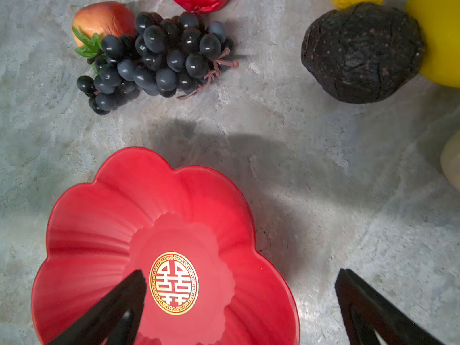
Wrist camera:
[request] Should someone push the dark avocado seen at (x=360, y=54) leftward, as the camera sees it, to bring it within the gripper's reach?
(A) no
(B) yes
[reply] (B) yes
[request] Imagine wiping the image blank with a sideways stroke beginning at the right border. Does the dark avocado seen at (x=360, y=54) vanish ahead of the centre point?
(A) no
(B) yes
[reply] (B) yes
